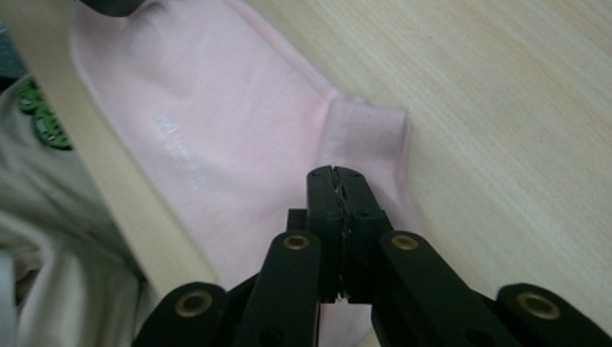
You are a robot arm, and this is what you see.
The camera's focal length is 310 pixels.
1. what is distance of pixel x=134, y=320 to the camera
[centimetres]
Depth: 21.8 centimetres.
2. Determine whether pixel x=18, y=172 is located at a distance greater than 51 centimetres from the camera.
No.
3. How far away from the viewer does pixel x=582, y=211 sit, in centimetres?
It's 11.9 centimetres away.
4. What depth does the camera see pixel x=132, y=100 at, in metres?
Roughly 0.153 metres.
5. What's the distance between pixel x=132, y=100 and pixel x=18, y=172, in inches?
I get 5.6 inches.
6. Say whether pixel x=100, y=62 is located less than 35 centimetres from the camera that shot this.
Yes.
